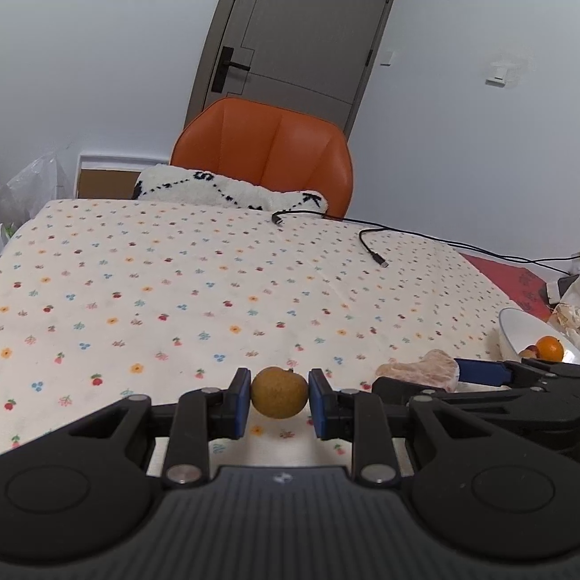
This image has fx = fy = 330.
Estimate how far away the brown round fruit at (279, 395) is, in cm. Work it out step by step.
Physical span ≈ 2.3 cm
Edge pixels: (279, 367), (279, 418)
Span in the image = 418 - 367 = 51 px
Depth = focal length × physical span / span in the image = 330 × 2.3 / 51 = 14.9 cm
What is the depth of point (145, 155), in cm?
137.8
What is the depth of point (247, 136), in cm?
81.1
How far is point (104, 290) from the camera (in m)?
0.231
